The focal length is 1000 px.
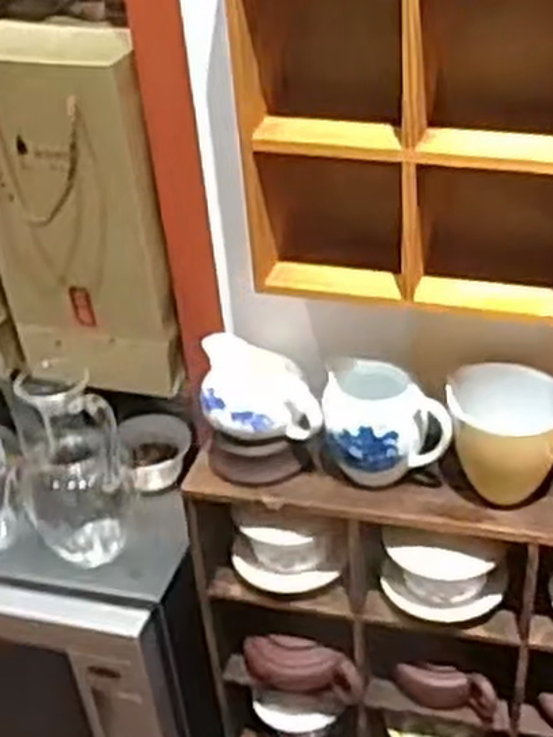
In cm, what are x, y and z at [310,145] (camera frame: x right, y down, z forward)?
(2.1, -13.0, 60.2)

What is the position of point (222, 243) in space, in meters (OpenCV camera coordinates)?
(-0.038, -0.089, 0.741)

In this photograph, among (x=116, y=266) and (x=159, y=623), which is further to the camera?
(x=159, y=623)

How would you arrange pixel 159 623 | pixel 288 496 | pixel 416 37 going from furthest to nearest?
pixel 159 623, pixel 288 496, pixel 416 37

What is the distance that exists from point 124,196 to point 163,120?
0.061m

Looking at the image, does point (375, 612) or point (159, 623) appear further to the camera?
point (159, 623)

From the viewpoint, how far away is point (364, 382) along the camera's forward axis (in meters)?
0.696

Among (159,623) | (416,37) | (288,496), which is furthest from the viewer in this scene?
(159,623)

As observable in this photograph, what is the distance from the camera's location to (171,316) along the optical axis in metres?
0.782

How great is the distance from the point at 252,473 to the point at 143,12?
321 millimetres

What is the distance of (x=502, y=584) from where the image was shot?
0.746 metres

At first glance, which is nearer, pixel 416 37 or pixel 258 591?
pixel 416 37

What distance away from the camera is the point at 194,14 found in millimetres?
652

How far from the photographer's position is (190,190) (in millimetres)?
722

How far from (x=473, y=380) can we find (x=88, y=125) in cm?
31.1

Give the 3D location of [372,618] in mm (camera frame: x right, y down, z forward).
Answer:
(75, 194, 761)

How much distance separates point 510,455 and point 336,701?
31.0 cm

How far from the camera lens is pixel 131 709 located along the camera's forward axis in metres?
0.867

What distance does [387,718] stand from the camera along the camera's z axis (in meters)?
0.855

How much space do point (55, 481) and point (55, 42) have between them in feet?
1.132

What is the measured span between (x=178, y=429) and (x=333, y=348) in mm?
259

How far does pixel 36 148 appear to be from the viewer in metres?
0.717

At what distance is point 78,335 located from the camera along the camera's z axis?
817 mm
